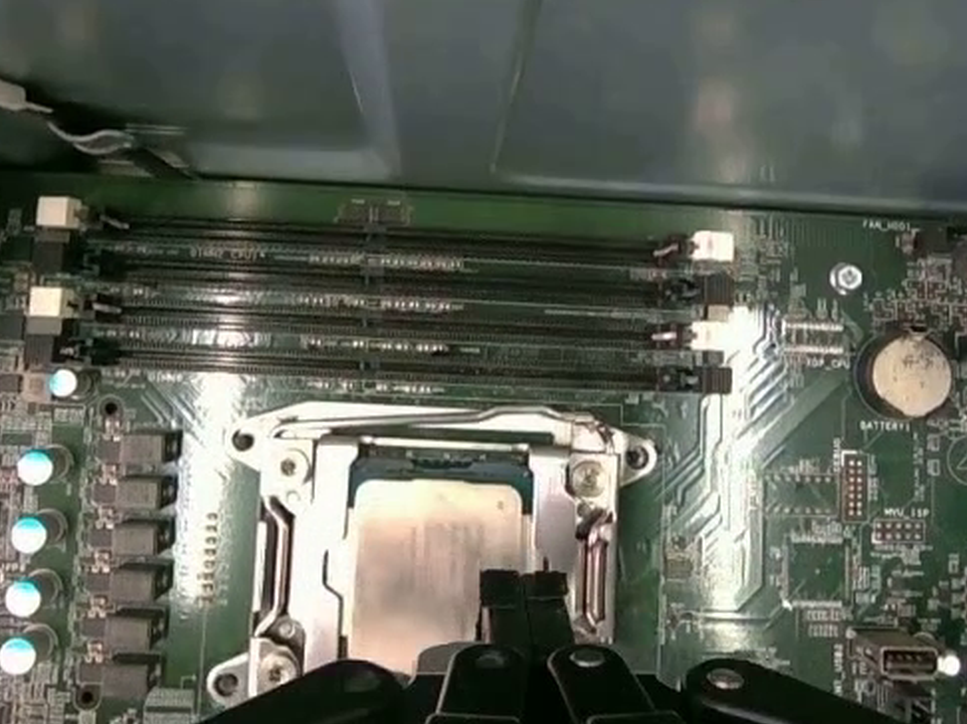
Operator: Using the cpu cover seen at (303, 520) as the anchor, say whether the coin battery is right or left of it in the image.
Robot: right
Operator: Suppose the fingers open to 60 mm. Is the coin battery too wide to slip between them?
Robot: no
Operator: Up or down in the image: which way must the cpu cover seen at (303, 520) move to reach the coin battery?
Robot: up
